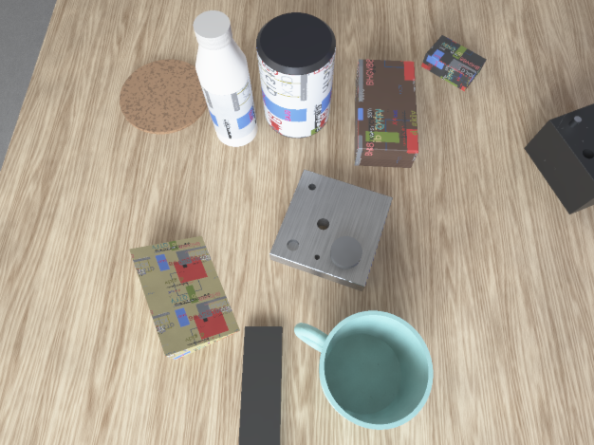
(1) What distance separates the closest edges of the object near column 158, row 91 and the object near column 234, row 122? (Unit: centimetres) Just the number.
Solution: 2.2
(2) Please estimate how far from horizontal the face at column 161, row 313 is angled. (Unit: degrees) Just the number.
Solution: 30
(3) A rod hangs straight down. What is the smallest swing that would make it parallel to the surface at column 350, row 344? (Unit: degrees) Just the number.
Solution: 90
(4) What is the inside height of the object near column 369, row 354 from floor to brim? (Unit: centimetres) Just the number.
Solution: 7.4
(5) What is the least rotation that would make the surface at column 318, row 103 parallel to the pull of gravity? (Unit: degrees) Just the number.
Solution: 0
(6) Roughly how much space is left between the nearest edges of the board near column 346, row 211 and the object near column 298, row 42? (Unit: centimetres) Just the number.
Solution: 4.8
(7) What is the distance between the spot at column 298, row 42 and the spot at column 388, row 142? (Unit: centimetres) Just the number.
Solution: 13.2
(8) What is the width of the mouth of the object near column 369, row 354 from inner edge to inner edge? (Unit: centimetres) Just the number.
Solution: 7.8
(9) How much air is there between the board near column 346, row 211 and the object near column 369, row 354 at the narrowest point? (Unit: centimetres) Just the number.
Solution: 3.6
